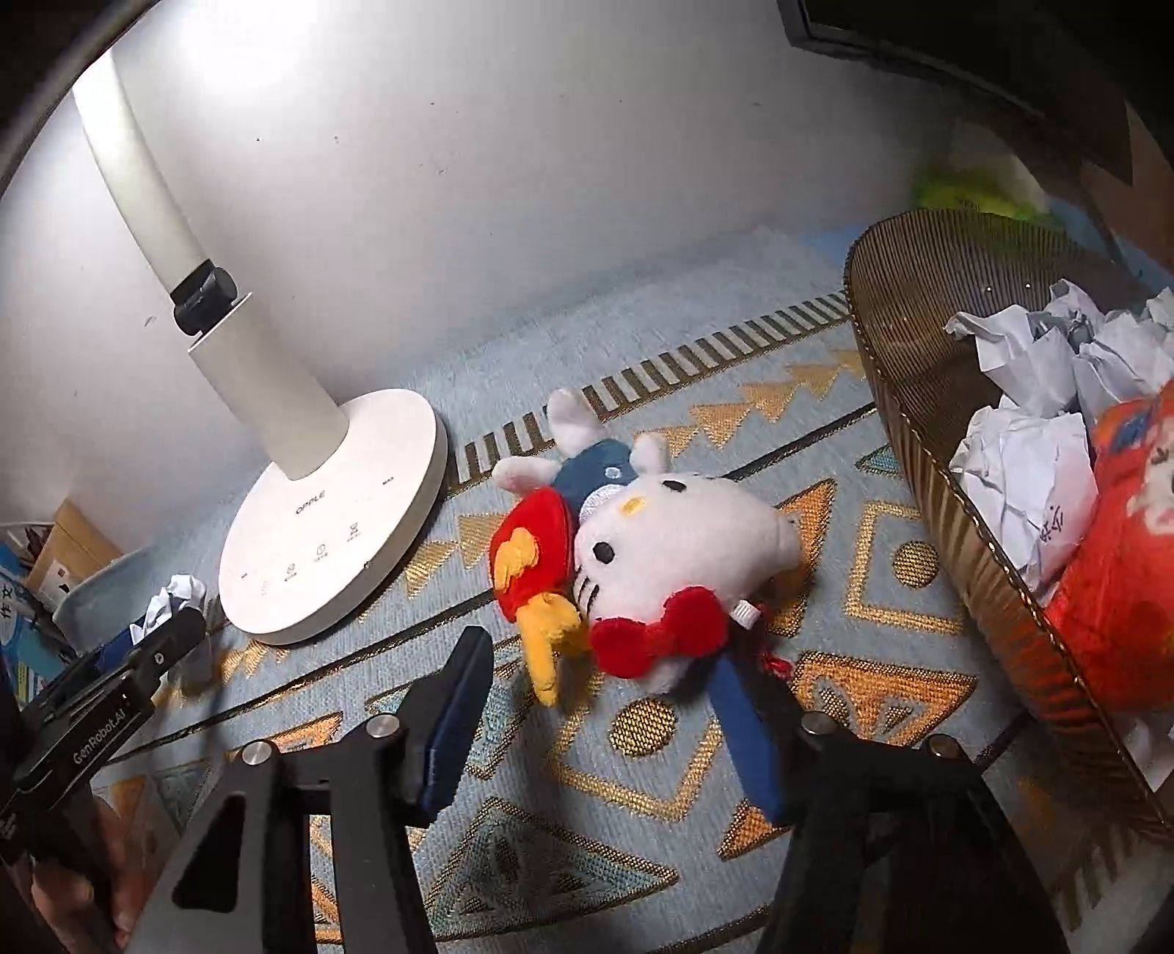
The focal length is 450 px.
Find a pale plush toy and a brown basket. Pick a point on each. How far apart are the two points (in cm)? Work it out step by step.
Pale plush toy: pixel (674, 551), depth: about 10.1 cm
Brown basket: pixel (915, 269), depth: about 12.0 cm
Offset across the image: about 14.8 cm
Depth offset = 12.0 - 10.1 = 1.9 cm
Distance = sqrt(offset across the image^2 + depth offset^2) = sqrt(14.8^2 + 1.9^2) = 14.9 cm
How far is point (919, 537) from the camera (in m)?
0.122
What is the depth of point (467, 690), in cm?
9.0
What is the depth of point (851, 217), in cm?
27.0
